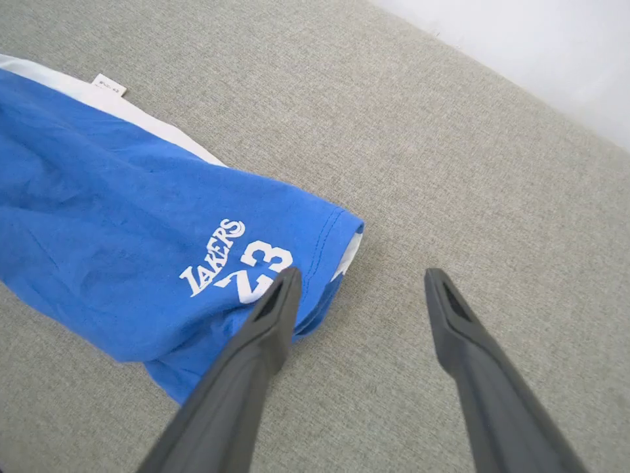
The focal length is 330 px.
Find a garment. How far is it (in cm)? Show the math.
Pixel: (77, 198)
Edges: (66, 326), (158, 136)
Apparent size = √((158 − 66)² + (326 − 136)²) = 211 px
Actual size ≈ 12.7 cm
Distance = focal length × actual size / apparent size = 330 × 12.7 / 211 = 19.9 cm
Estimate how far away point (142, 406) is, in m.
0.18
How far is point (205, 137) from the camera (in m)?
0.23
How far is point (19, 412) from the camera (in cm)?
18.0
